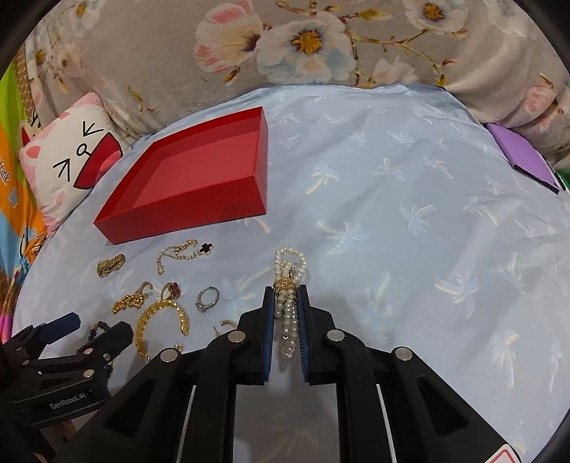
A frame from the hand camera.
Operator: Of the spot at pixel (178, 78) and the spot at pixel (326, 367), which has the smaller depth?
a) the spot at pixel (326, 367)
b) the spot at pixel (178, 78)
Robot: a
Operator: What's the distance from my viewpoint to the spot at pixel (275, 56)?
a) 62.9 cm
b) 37.5 cm
Robot: b
Operator: Please report the distance between the lens and the spot at pixel (270, 257).
a) 28.5 cm
b) 9.1 cm
c) 13.3 cm
d) 19.5 cm
Robot: d
